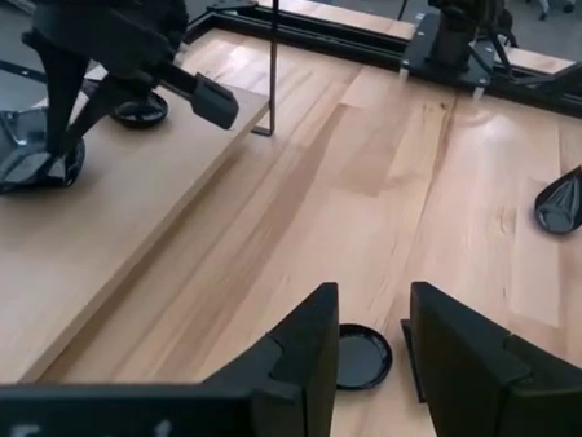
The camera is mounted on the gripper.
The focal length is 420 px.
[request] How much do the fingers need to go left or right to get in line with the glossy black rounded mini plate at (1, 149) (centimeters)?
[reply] Just about 27.2 cm to the left.
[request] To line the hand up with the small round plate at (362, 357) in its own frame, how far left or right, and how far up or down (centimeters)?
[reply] Go 0.6 cm to the right and 13.1 cm down.
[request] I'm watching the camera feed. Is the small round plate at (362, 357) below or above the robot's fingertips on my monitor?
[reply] In the camera image, the small round plate at (362, 357) is below the robot's fingertips.
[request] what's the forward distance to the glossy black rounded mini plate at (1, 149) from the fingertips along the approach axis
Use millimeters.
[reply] 225 mm or so.
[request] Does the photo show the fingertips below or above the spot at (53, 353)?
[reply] The fingertips appear above the spot at (53, 353) in the photo.
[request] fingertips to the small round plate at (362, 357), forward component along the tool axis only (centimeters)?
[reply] I'd say 15.3 cm.
